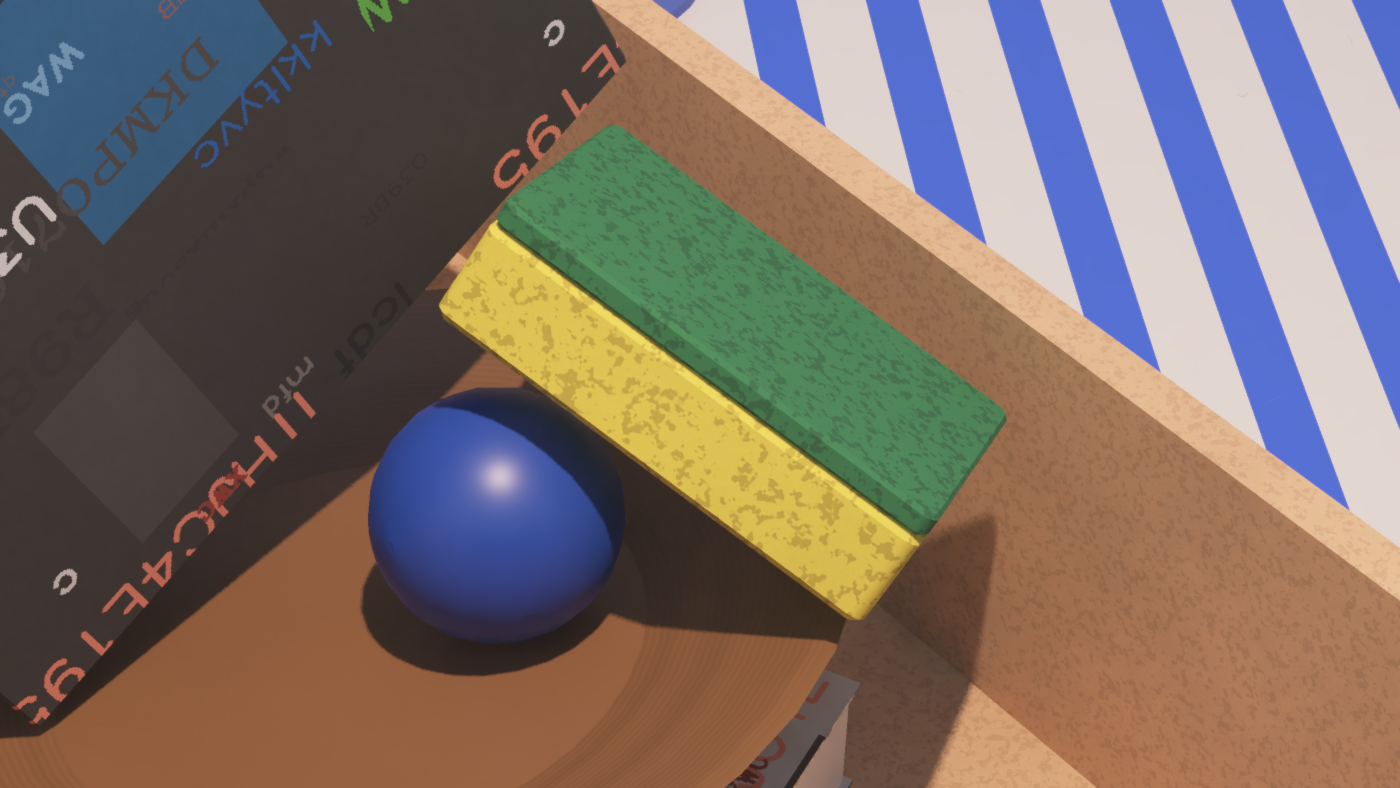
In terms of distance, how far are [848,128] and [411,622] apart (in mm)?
289

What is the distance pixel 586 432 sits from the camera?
761 mm

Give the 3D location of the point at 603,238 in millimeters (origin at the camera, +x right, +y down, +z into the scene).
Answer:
(-20, -32, 731)

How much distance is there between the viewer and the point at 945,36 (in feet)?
3.47

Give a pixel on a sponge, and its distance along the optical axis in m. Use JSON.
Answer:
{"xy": [724, 366], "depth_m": 0.716}

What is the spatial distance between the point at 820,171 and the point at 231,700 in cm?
18.1

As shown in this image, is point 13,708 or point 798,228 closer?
point 13,708

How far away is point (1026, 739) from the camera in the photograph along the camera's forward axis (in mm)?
838

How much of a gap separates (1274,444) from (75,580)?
1.096ft

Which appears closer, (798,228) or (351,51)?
(351,51)

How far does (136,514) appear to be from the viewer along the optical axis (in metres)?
0.76

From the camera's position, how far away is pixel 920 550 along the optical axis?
84.5 cm

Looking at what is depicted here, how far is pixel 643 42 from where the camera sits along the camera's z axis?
0.85 metres

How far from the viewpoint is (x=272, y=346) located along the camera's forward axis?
0.76 metres

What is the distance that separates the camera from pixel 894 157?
39.89 inches

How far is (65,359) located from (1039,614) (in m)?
0.24

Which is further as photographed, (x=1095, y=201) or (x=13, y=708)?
(x=1095, y=201)

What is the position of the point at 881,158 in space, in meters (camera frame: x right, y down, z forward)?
(0.052, -0.068, 1.013)
